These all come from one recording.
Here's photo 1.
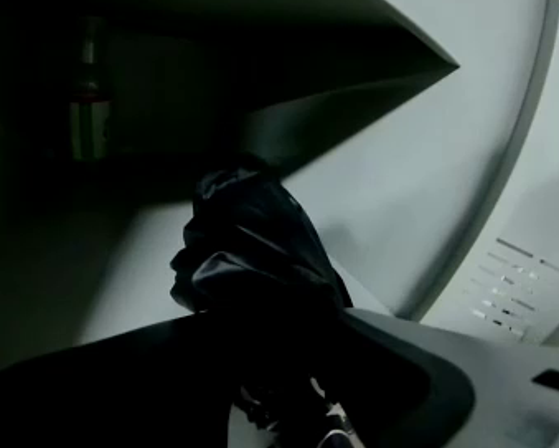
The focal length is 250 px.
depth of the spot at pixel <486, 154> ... 5.0 inches
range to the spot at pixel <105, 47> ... 9.6 inches
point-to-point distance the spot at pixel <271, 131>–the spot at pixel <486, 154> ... 9.7 inches
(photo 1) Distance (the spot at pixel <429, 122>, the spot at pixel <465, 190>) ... 2.1 inches
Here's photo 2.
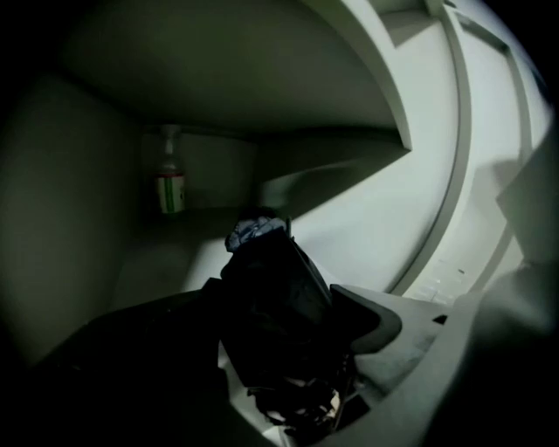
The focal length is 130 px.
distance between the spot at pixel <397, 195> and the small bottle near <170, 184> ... 14.8 inches
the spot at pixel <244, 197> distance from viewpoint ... 14.8 inches
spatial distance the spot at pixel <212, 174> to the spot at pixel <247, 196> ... 4.6 inches
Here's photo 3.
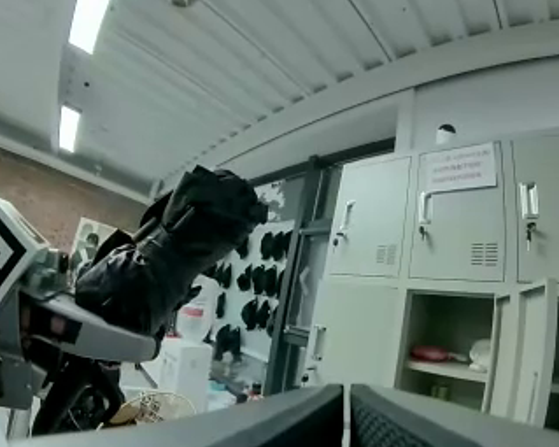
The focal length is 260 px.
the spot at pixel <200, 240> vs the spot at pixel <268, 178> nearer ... The spot at pixel <200, 240>
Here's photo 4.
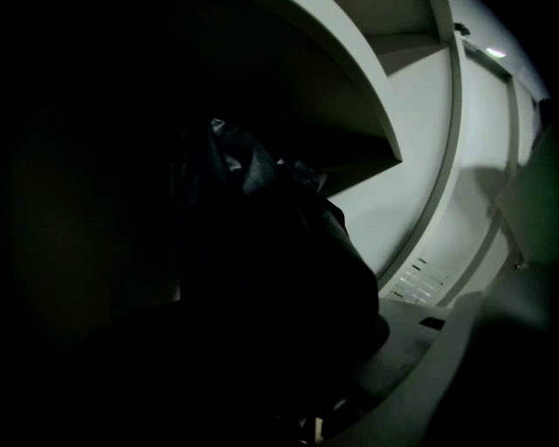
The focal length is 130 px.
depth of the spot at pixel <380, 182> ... 5.7 inches
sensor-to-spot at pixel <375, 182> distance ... 5.9 inches
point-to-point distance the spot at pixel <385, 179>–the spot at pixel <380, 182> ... 0.3 inches
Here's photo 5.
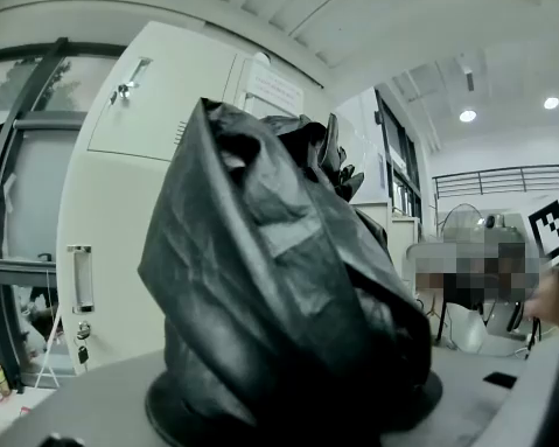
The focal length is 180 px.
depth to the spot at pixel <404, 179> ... 122.4 inches
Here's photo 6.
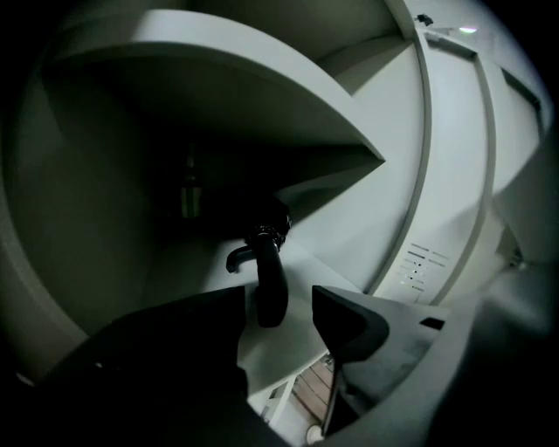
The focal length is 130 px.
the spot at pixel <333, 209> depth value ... 8.8 inches
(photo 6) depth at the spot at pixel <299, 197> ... 11.5 inches
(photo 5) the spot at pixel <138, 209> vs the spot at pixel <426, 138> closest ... The spot at pixel <138, 209>
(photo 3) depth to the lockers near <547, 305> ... 10.1 inches
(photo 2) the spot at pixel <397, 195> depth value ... 4.8 inches
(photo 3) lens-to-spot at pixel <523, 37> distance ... 35.9 inches
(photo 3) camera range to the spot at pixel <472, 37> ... 45.6 inches
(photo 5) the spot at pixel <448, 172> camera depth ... 159.7 inches
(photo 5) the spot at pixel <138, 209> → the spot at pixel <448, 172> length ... 269.1 inches
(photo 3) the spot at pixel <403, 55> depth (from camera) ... 59.3 inches
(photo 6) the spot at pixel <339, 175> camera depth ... 8.2 inches
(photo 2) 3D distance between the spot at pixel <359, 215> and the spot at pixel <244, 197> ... 12.2 inches
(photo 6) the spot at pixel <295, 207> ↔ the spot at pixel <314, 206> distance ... 2.1 inches
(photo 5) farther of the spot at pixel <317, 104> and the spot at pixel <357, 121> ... The spot at pixel <357, 121>
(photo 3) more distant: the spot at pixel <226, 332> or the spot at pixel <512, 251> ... The spot at pixel <226, 332>
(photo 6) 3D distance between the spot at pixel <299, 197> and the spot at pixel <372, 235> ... 6.7 inches
